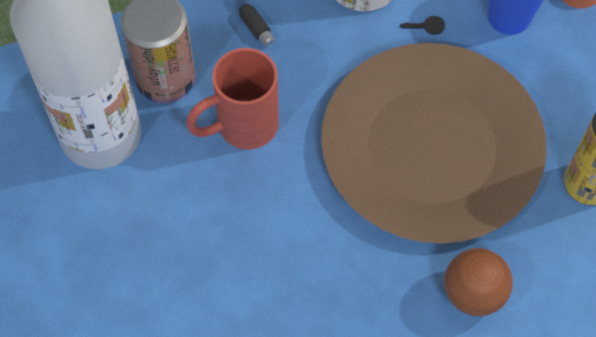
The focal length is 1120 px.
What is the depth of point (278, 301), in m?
1.125
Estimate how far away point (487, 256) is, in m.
1.080
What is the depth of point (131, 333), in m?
1.110
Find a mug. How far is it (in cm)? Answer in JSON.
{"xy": [243, 85], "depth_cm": 119.9}
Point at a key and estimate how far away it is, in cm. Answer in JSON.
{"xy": [427, 25], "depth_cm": 126.4}
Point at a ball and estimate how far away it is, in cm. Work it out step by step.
Pixel: (478, 282)
Opposite edges: (444, 282), (512, 282)
Size in pixels = 512 - 444 = 68 px
True size ≈ 6.5 cm
Depth = focal length × true size / size in pixels = 1120 × 6.5 / 68 = 107.1 cm
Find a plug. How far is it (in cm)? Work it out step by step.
Pixel: (256, 24)
Opposite edges: (242, 5), (271, 44)
Size in pixels = √((271 - 242)² + (44 - 5)²) = 49 px
True size ≈ 5.7 cm
Depth = focal length × true size / size in pixels = 1120 × 5.7 / 49 = 130.3 cm
